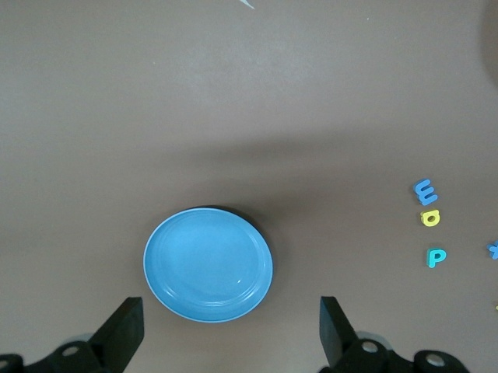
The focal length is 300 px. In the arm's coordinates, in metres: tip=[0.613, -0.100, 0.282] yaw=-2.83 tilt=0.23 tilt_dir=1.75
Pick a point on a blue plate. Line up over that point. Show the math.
Blue plate: at (208, 264)
Where the gripper would land: (249, 171)
Offset right in the picture ≈ -0.069 m
Offset up in the picture ≈ -0.150 m
Picture right, in the arm's axes = (cos(yaw), sin(yaw)) = (cos(-2.83), sin(-2.83)) = (-0.952, -0.307)
Picture up, in the arm's axes = (-sin(yaw), cos(yaw)) = (0.307, -0.952)
Move = offset right * picture right + offset up * picture up = -0.069 * (-0.952, -0.307) + (-0.150) * (0.307, -0.952) = (0.020, 0.164) m
New position = tip + move = (0.613, -0.100) + (0.020, 0.164) = (0.633, 0.064) m
Length of the move = sqrt(0.020^2 + 0.164^2) = 0.165 m
Lined up before the move (within 0.02 m)? 0.165 >= 0.02, so no
